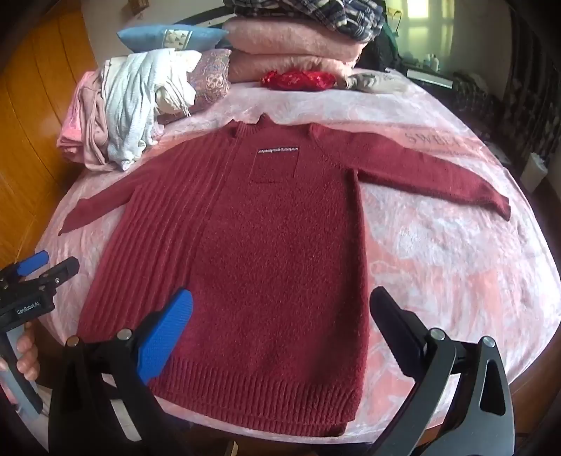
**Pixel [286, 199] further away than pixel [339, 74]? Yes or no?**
No

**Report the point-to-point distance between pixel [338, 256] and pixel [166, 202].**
About 33.7 cm

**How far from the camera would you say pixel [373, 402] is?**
About 16.8 cm

